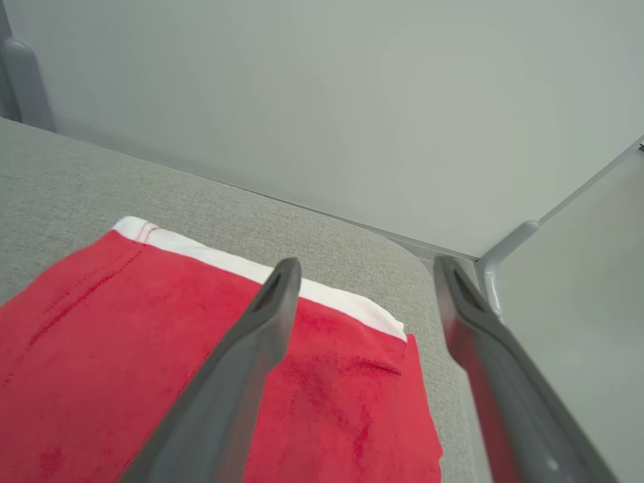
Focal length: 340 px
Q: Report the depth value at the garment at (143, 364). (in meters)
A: 0.171 meters from the camera.
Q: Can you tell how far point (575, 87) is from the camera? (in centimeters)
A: Point (575, 87) sits about 49.3 centimeters away.
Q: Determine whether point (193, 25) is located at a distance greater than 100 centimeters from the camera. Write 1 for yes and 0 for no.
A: 0
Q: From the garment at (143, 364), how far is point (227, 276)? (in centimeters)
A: They're about 6.7 centimeters apart.
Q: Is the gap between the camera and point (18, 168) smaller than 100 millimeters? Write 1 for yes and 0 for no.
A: 0
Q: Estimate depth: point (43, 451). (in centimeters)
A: 14.0 centimeters, roughly.
